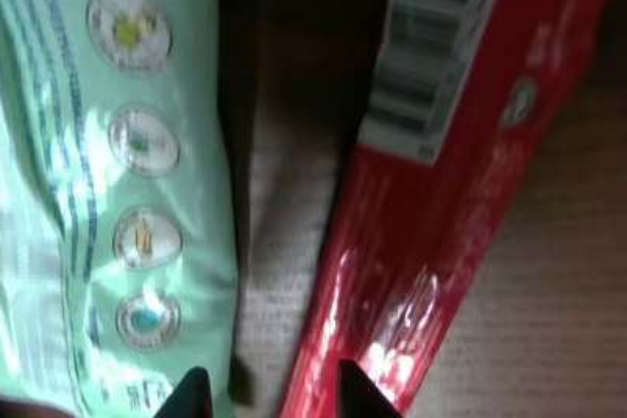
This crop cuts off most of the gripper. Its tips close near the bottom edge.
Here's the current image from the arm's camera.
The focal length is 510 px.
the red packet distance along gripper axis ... 7 millimeters.
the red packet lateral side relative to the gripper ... Right.
